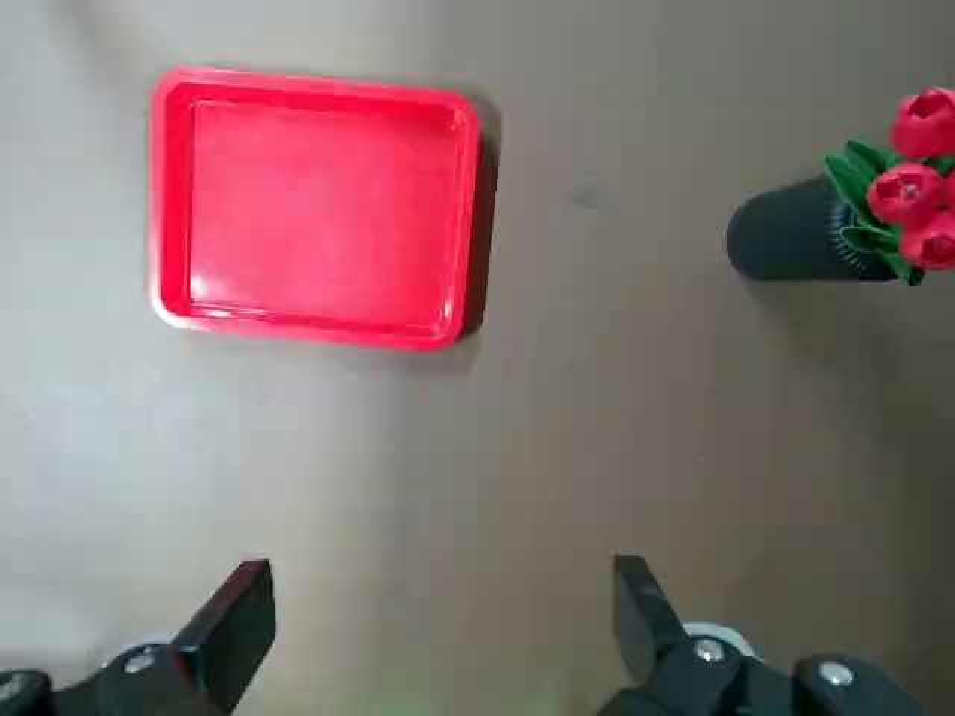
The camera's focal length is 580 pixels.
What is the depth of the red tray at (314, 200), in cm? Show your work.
Actual size ≈ 32.9 cm
Opposite edges: (152, 194), (470, 222)
Size in the image = √((470 - 152)² + (222 - 194)²) = 319 px
Distance from the camera = focal length × actual size / size in the image = 580 × 32.9 / 319 = 59.8 cm
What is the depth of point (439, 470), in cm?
66.2
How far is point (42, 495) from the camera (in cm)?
66.4
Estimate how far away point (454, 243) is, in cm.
60.5
